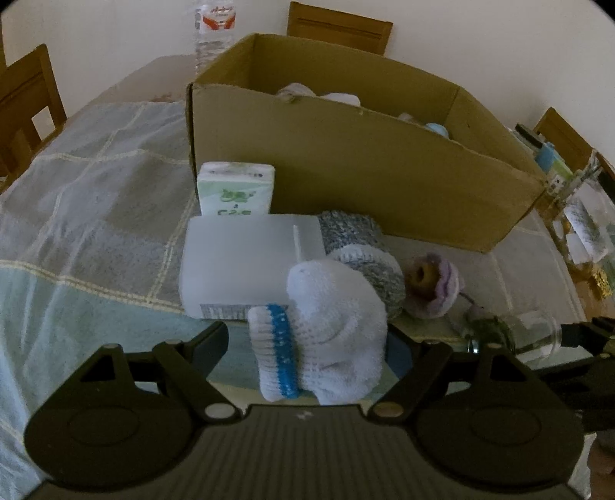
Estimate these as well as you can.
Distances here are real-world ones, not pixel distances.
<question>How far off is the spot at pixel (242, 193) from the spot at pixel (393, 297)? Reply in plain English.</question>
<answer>I'd say 108 mm.</answer>
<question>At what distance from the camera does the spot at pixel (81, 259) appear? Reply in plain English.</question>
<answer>That's 167 mm.</answer>
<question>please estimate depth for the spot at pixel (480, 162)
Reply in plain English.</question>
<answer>I'd say 162 mm.</answer>
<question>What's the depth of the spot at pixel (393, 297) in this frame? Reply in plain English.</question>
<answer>Approximately 159 mm.</answer>
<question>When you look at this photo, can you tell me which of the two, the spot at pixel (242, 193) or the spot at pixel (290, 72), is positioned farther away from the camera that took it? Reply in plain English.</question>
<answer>That would be the spot at pixel (290, 72).</answer>
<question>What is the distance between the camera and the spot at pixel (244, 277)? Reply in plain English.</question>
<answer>The camera is 150 mm from the spot at pixel (244, 277).</answer>
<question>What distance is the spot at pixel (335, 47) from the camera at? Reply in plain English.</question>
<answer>272 mm from the camera.</answer>
